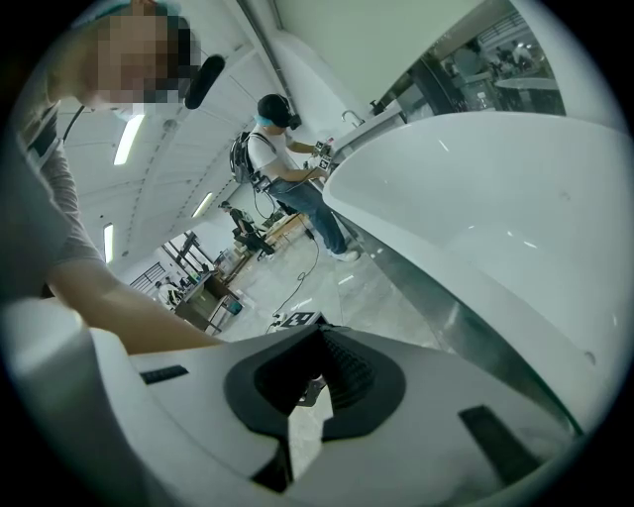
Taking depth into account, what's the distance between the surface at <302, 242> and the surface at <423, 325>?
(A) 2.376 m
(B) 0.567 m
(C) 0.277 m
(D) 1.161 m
A
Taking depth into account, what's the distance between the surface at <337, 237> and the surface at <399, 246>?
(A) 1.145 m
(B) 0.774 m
A
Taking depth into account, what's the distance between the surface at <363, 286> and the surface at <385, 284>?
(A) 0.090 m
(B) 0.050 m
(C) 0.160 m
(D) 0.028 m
C
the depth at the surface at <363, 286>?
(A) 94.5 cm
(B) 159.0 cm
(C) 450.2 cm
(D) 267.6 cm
A
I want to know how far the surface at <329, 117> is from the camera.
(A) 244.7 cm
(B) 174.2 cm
B
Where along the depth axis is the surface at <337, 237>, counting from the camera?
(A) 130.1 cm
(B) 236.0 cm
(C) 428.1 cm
A
